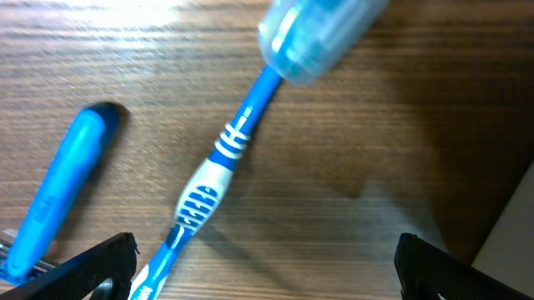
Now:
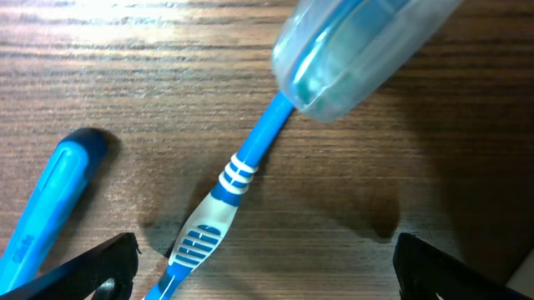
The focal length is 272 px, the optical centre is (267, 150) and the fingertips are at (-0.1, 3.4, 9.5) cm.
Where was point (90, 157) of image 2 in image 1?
[105, 125]
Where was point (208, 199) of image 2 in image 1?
[206, 163]
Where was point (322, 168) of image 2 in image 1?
[307, 138]
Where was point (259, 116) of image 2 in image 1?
[250, 88]
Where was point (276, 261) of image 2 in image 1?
[269, 230]
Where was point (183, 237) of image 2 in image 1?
[185, 199]
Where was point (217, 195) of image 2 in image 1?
[214, 159]
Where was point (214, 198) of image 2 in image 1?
[212, 162]
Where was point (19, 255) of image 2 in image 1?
[41, 215]
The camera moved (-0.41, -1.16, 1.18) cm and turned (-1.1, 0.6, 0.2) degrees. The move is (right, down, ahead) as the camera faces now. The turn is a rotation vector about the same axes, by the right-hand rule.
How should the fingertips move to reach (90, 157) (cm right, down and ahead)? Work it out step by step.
In image 1: (105, 125)
Lens distortion: small
With the camera's turn undone = (105, 125) rotated by (1.1, -0.6, -0.2) degrees = (101, 120)
Shift in y = 120 − 157 = -37 px
Pixels from centre = 120 − 150 = -30 px
Depth = (focal length × move down − pixels from centre × move ahead) ÷ shift = (272 × (-1.16) − (-30) × 1.18) ÷ (-37) = (-315.52 − (-35.4)) ÷ (-37) = -280.12 ÷ (-37) = 7.6 cm
Right of the camera = (x − centre x) × depth ÷ focal length = (90 − 267) × 7.6 ÷ 272 = -4.9 cm
Down from the camera = (y − centre y) × depth ÷ focal length = (157 − 150) × 7.6 ÷ 272 = 0.2 cm
Offset = (right, down, depth) − fingertips = (-4.9, 0.2, 7.6) − (-0.1, 3.4, 9.5) = (-4.8, -3.2, -1.9) cm
Would the fingertips close on that exact spot? no
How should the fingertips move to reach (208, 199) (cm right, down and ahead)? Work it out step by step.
In image 1: (206, 163)
Lens distortion: small
With the camera's turn undone = (206, 163) rotated by (1.1, -0.6, -0.2) degrees = (203, 158)
Shift in y = 158 − 199 = -41 px
Pixels from centre = 158 − 150 = 8 px
Depth = (focal length × move down − pixels from centre × move ahead) ÷ shift = (272 × (-1.16) − 8 × 1.18) ÷ (-41) = (-315.52 − 9.44) ÷ (-41) = -324.96 ÷ (-41) = 7.9 cm
Right of the camera = (x − centre x) × depth ÷ focal length = (208 − 267) × 7.9 ÷ 272 = -1.7 cm
Down from the camera = (y − centre y) × depth ÷ focal length = (199 − 150) × 7.9 ÷ 272 = 1.4 cm
Offset = (right, down, depth) − fingertips = (-1.7, 1.4, 7.9) − (-0.1, 3.4, 9.5) = (-1.6, -2.0, -1.6) cm
Would the fingertips close on that exact spot? no
